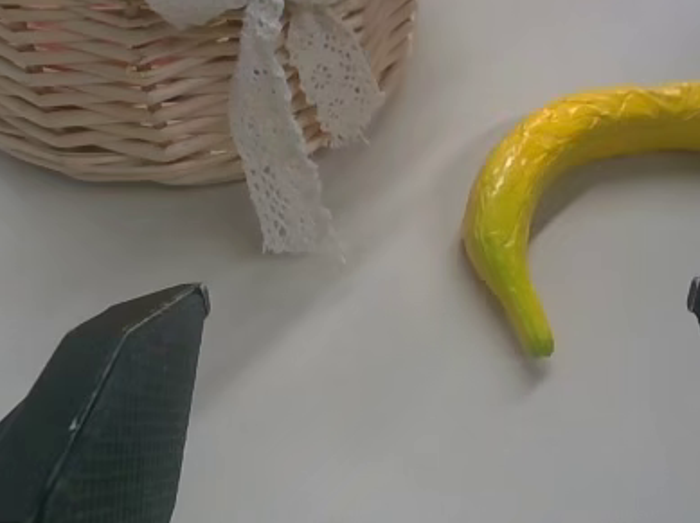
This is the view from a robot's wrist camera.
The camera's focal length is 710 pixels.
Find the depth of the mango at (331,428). No mango in view, so I can't say.
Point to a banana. (558,133)
